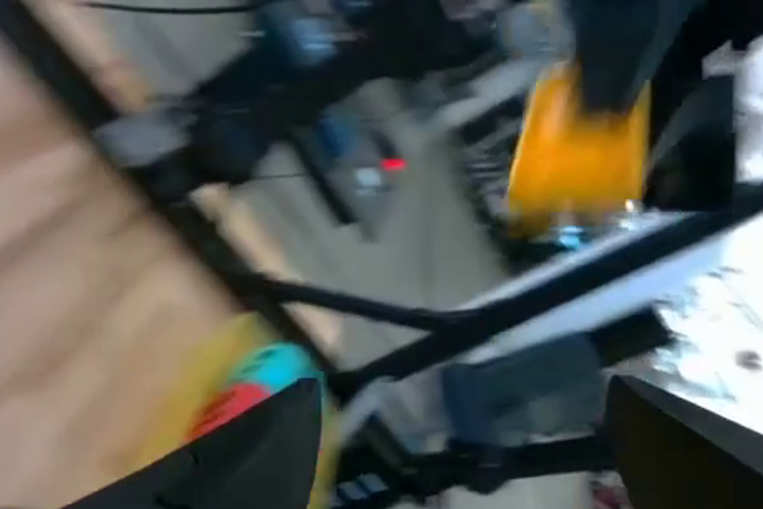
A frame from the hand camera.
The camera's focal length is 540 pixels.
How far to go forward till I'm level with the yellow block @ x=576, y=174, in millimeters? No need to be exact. Approximately 71 mm.
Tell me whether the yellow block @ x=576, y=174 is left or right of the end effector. Right.
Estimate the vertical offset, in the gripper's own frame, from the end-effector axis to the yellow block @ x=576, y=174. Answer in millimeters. 36 mm up.
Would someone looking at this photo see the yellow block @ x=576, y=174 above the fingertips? Yes.
